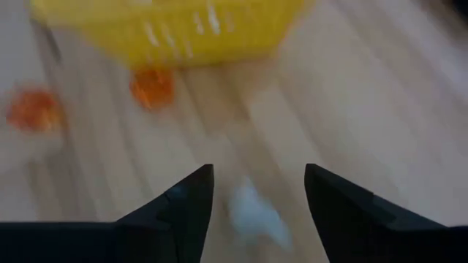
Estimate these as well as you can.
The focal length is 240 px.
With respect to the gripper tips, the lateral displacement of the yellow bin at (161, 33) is 45 mm to the left.
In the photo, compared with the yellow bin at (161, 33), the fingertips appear lower.
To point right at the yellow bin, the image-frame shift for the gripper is up.
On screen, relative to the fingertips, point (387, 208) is lower.
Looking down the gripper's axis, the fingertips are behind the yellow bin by 20 mm.
